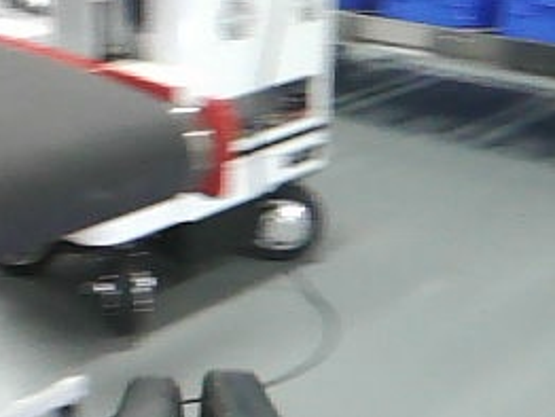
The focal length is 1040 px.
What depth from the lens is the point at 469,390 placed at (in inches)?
76.70

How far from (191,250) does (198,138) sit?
5.122 ft

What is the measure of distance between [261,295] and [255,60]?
520 millimetres

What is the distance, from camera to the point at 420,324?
218.7 cm

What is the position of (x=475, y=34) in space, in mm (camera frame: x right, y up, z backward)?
(587, 518, -3161)

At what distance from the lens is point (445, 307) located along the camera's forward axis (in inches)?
89.16

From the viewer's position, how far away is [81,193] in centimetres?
81.6

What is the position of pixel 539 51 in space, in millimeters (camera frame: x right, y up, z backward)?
(740, 447, -3039)

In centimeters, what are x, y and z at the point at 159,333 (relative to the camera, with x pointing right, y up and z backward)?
(-24.0, -25.6, -213.8)

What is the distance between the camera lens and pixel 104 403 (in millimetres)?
1867

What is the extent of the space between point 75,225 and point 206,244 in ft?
5.630

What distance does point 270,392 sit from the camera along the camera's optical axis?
6.298 feet

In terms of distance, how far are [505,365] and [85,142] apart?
4.455 feet

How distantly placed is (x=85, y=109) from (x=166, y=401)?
2.789 ft

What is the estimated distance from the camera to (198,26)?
2.013 m

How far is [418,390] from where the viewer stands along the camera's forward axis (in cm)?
194.4

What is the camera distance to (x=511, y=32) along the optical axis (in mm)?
3097
